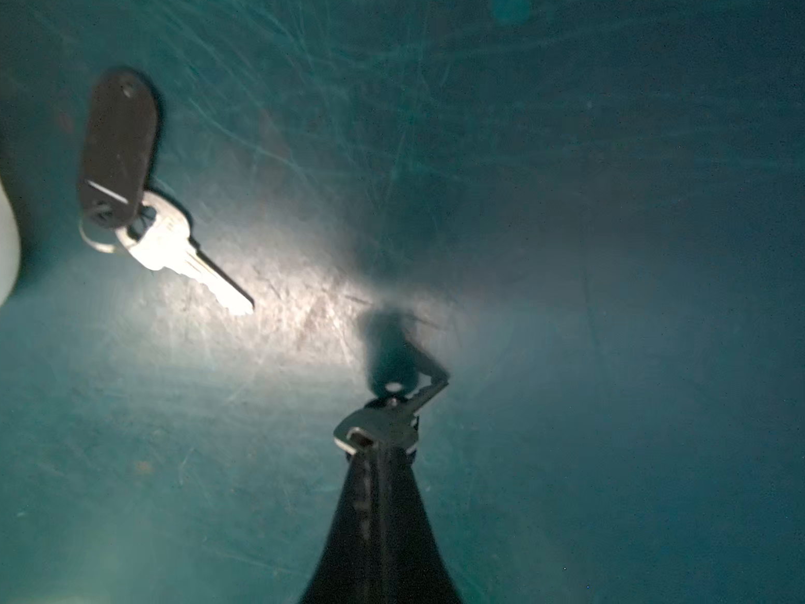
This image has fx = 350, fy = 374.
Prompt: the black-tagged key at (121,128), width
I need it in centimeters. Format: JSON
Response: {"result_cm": 2.3}

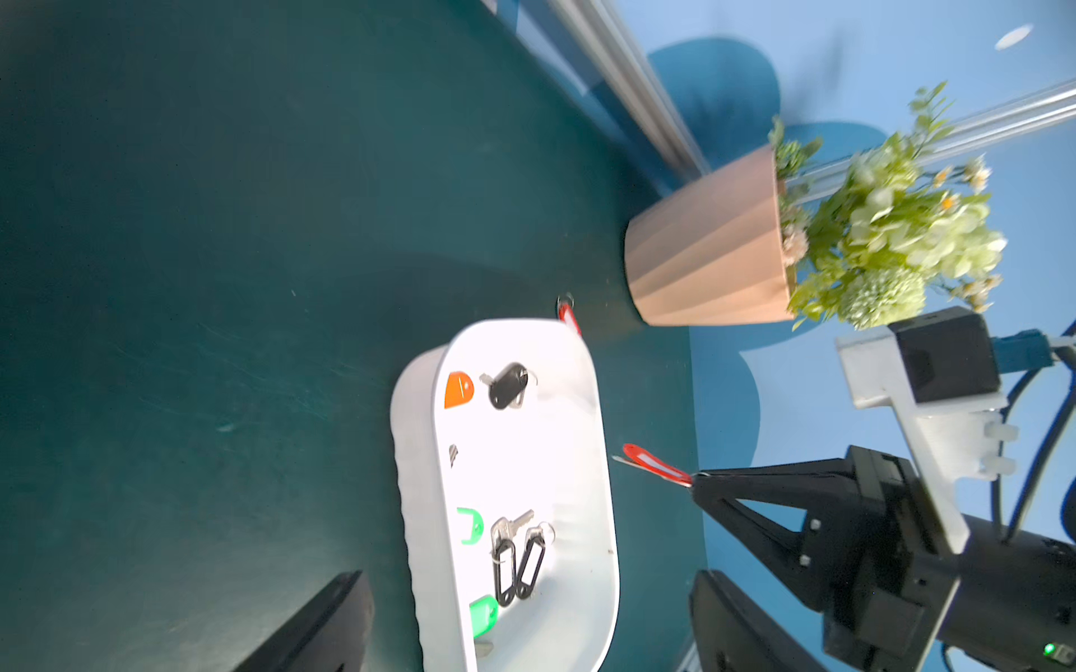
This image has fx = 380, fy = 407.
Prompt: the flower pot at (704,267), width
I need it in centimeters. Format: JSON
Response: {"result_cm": 16.9}

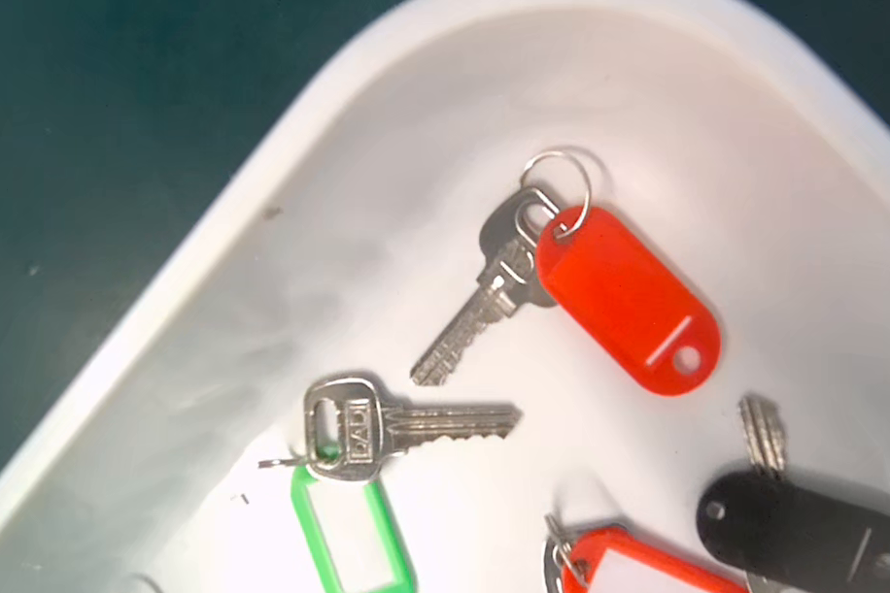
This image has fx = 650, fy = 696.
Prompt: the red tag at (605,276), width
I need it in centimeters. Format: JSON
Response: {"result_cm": 2.2}

